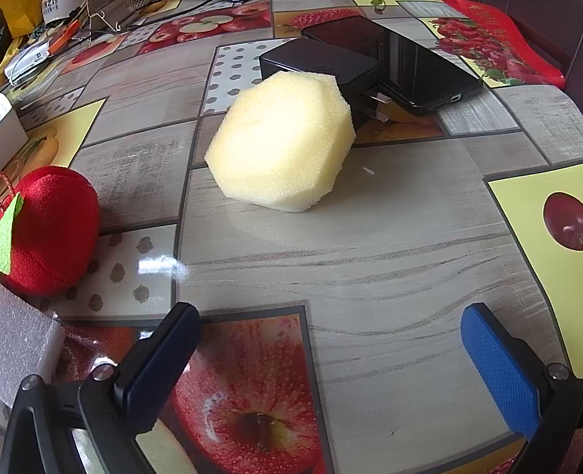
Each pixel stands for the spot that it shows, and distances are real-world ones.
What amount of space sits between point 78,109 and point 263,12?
23.8 centimetres

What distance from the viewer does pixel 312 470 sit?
3.33 inches

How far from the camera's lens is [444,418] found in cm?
8.7

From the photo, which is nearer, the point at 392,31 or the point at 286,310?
the point at 286,310

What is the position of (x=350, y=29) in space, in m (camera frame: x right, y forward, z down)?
(0.049, 0.236, -0.190)

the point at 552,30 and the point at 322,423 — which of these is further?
the point at 552,30

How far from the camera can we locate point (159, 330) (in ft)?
0.301

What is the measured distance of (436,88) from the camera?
0.577 feet

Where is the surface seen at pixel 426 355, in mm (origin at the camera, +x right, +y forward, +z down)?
(48, 101, 45)

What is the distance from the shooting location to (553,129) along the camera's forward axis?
0.491ft

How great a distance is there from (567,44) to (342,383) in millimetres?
617

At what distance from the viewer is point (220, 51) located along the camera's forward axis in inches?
9.91

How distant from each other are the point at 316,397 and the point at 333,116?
0.105 meters

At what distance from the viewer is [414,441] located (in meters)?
0.085

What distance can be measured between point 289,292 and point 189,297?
0.140ft

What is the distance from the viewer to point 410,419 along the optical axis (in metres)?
0.090

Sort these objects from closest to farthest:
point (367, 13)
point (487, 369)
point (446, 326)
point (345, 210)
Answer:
point (487, 369), point (446, 326), point (345, 210), point (367, 13)

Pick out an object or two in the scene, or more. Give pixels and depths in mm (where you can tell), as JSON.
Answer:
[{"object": "glossy printed tablecloth", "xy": [384, 236], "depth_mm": 132}, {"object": "fuzzy plush apple", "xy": [49, 229]}]
